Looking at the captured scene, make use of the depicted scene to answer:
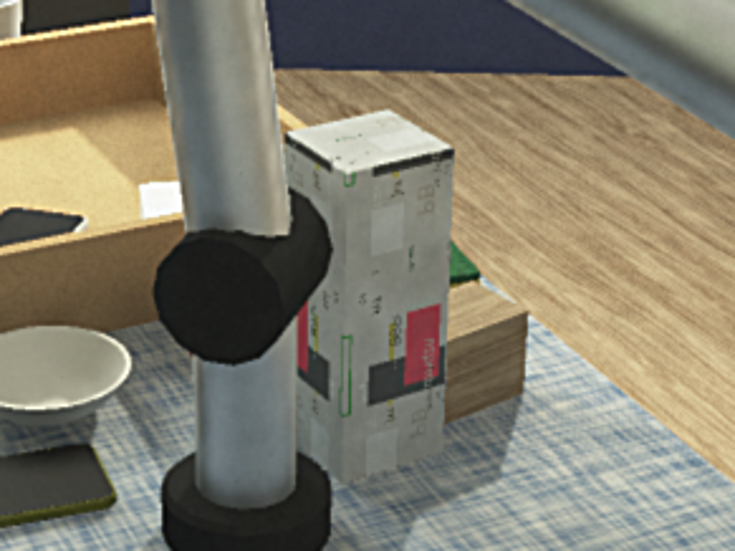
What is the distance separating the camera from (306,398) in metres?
1.241

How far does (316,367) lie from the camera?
1.221 metres

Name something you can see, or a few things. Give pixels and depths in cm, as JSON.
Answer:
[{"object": "box", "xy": [375, 294], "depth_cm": 118.3}]

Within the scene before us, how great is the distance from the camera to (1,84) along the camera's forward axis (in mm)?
1709

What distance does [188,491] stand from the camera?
1152 mm
